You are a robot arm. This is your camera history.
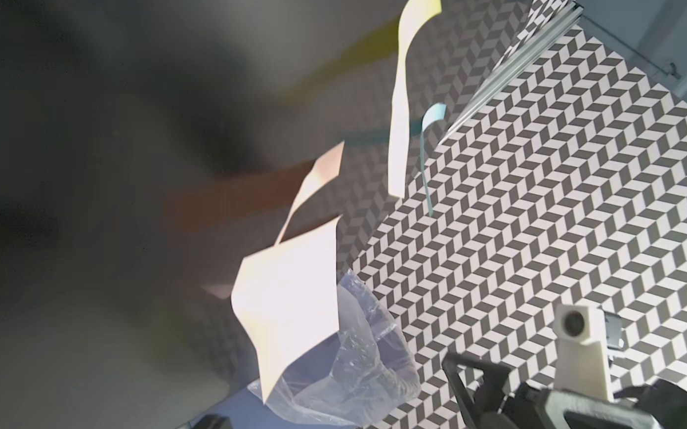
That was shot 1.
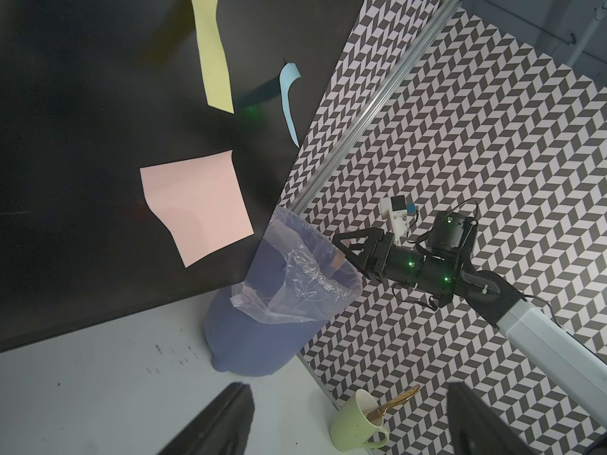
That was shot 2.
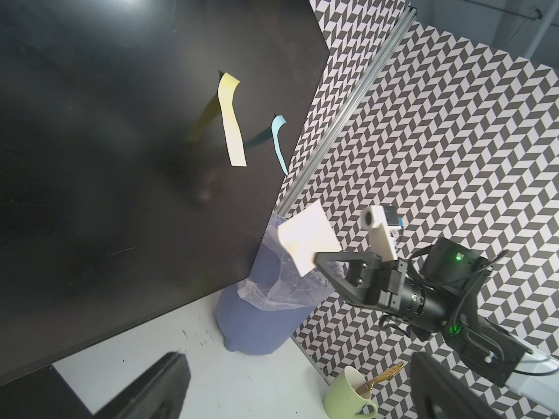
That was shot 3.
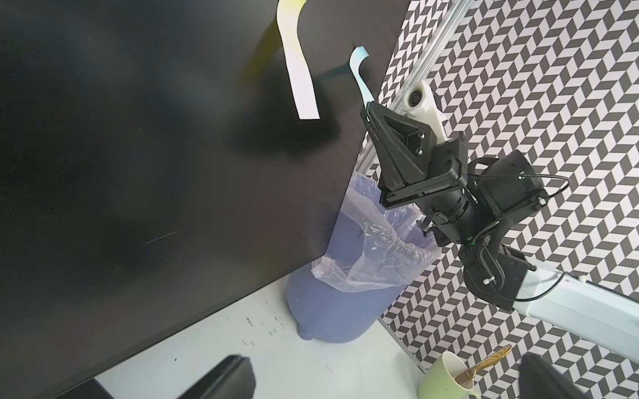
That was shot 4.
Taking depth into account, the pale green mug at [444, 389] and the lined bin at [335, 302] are 11.1 in apart.
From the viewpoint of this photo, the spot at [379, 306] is 20.8 in away.
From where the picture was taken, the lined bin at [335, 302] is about 19.7 in away.
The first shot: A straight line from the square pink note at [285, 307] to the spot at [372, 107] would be 4.1 in long.
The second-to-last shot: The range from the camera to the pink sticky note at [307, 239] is 12.2 in.
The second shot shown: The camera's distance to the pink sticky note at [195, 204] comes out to 8.8 in.
